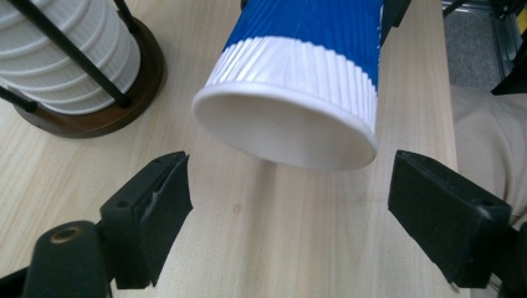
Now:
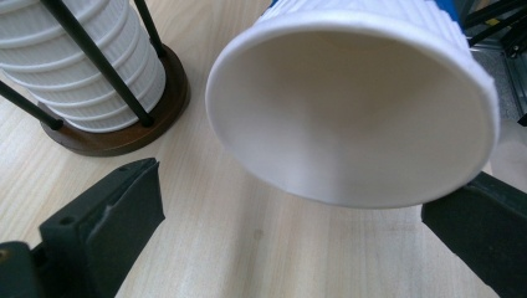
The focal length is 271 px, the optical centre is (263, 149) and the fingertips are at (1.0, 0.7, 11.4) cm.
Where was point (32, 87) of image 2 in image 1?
[2, 73]
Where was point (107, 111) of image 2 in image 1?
[81, 93]
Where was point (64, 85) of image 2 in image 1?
[32, 70]
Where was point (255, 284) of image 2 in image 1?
[235, 253]
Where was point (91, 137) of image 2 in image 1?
[68, 119]
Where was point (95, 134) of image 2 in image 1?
[72, 116]
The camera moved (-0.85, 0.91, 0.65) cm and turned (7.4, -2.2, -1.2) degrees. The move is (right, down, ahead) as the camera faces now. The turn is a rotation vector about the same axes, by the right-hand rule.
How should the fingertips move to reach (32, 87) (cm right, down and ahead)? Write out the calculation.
In image 1: (2, 73)
Lens distortion: small
Without the rotation = (2, 73) rotated by (-7.4, 2.2, 1.2) degrees = (29, 107)
Disparity in y = 107 - 87 = 20 px
Pixels from centre = 107 - 149 = -42 px
Depth = (focal length * move down - pixels from centre * move ahead) / disparity = (271 * 0.91 - (-42) * 0.65) / 20 = (246.61 - (-27.3)) / 20 = 273.91 / 20 = 13.7 cm
Right of the camera = (x - centre x) * depth / focal length = (32 - 263) * 13.7 / 271 = -11.7 cm
Down from the camera = (y - centre y) * depth / focal length = (87 - 149) * 13.7 / 271 = -3.1 cm
Offset = (right, down, depth) - fingertips = (-11.7, -3.1, 13.7) - (1.0, 0.7, 11.4) = (-12.7, -3.8, 2.3) cm
Is that point where the fingertips would close? no
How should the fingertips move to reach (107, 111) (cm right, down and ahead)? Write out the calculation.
In image 1: (81, 93)
Lens distortion: small
Without the rotation = (81, 93) rotated by (-7.4, 2.2, 1.2) degrees = (100, 126)
Disparity in y = 126 - 111 = 15 px
Pixels from centre = 126 - 149 = -23 px
Depth = (focal length * move down - pixels from centre * move ahead) / disparity = (271 * 0.91 - (-23) * 0.65) / 15 = (246.61 - (-14.95)) / 15 = 261.56 / 15 = 17.4 cm
Right of the camera = (x - centre x) * depth / focal length = (107 - 263) * 17.4 / 271 = -10.0 cm
Down from the camera = (y - centre y) * depth / focal length = (111 - 149) * 17.4 / 271 = -2.4 cm
Offset = (right, down, depth) - fingertips = (-10.0, -2.4, 17.4) - (1.0, 0.7, 11.4) = (-11.0, -3.1, 6.0) cm
Is that point where the fingertips would close? no
